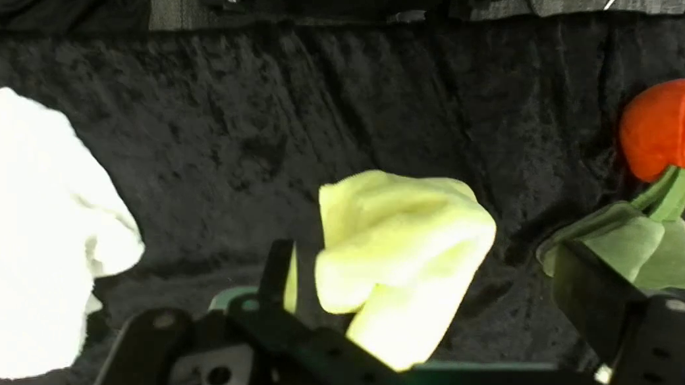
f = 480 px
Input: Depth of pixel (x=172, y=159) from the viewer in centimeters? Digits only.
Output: 36.4
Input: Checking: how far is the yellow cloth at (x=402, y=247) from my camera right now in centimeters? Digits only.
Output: 29.3
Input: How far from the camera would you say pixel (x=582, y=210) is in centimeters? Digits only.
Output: 38.3
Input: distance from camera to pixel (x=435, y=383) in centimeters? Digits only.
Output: 8.7
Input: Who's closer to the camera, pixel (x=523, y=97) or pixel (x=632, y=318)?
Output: pixel (x=632, y=318)
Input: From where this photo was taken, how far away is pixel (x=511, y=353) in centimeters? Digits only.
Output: 40.5
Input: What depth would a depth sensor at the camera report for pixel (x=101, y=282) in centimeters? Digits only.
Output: 38.2
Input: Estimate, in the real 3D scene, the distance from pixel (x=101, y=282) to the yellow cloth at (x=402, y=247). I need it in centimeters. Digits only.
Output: 24.8
